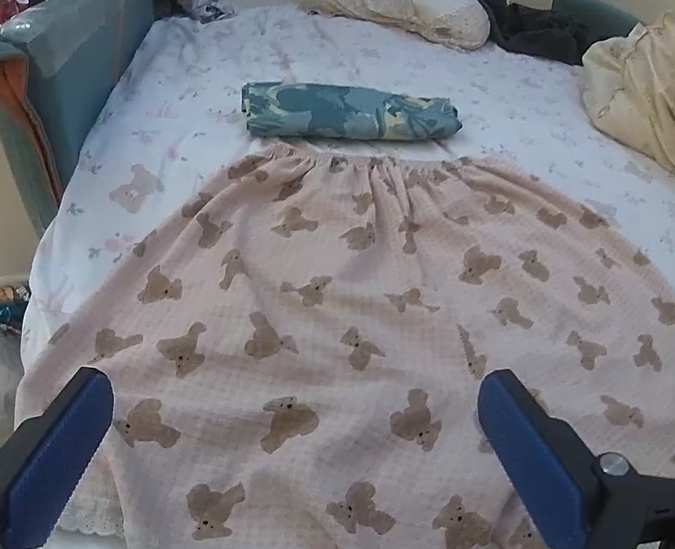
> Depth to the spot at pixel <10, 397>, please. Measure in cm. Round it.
Around 60 cm.
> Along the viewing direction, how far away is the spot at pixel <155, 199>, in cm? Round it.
Around 43 cm.
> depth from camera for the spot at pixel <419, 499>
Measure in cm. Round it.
Around 24 cm.
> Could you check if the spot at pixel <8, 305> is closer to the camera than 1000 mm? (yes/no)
Yes.
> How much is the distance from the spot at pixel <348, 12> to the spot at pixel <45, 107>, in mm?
Around 1036 mm.
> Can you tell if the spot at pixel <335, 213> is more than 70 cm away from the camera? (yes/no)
No.
